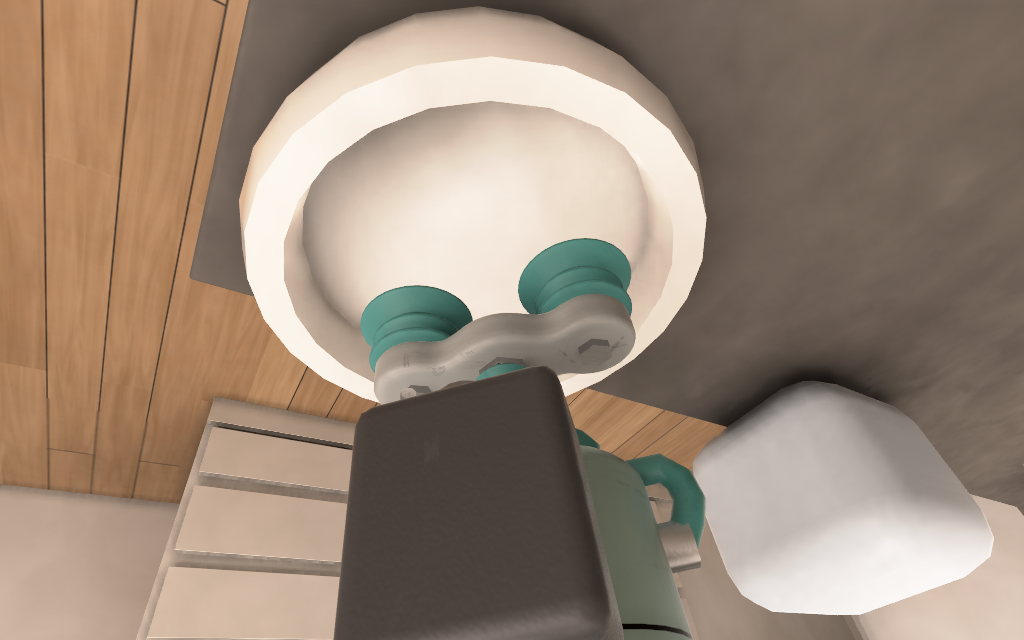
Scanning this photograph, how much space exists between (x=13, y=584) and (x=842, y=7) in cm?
252.9

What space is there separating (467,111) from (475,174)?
0.080ft

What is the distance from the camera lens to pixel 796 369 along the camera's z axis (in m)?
0.35

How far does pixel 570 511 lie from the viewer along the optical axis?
0.202 ft

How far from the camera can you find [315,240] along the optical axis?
204 mm

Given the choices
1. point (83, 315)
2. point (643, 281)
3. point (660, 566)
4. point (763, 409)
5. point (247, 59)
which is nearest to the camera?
point (660, 566)

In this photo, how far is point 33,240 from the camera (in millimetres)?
1206

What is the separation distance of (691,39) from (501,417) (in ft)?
0.57

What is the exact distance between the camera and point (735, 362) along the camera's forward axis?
33.4 centimetres

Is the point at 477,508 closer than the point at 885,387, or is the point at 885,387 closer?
the point at 477,508

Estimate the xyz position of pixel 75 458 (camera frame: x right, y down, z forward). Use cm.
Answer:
(-150.8, 47.9, 182.1)

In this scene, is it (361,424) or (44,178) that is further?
(44,178)

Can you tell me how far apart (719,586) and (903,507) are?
2.39m

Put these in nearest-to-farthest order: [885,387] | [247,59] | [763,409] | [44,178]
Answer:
[247,59] → [763,409] → [885,387] → [44,178]

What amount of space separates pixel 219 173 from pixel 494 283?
0.12 meters

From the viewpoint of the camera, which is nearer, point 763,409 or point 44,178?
point 763,409

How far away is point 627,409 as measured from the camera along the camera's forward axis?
6.651 feet

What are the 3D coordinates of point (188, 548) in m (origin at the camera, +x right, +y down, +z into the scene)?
(-0.841, 0.594, 1.369)

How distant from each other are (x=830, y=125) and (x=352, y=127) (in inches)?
7.61

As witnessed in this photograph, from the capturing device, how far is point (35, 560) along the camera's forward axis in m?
1.79

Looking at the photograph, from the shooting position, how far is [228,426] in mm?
1649

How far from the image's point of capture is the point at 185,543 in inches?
54.07

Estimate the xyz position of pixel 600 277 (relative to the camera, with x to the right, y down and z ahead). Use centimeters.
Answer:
(2.3, -1.1, 13.9)
